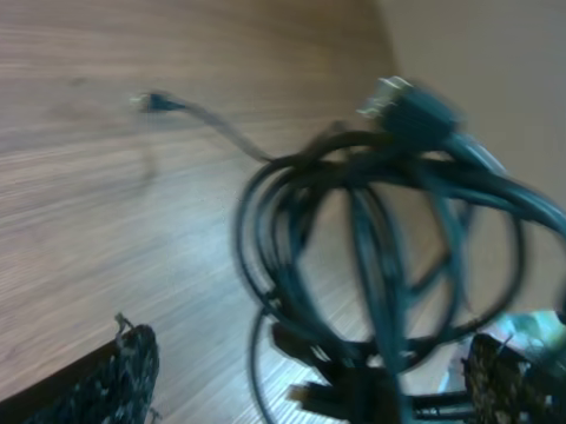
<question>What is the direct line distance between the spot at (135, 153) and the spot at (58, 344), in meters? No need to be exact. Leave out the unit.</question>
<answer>0.16</answer>
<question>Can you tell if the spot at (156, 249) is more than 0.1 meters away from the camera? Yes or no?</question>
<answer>Yes</answer>
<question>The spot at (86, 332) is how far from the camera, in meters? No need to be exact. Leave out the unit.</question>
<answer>0.29</answer>
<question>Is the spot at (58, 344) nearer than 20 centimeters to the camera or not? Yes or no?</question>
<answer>No</answer>
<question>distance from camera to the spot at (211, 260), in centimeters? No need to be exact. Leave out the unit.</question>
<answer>38</answer>
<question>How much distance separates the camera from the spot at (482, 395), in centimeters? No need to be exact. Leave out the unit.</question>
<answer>8</answer>
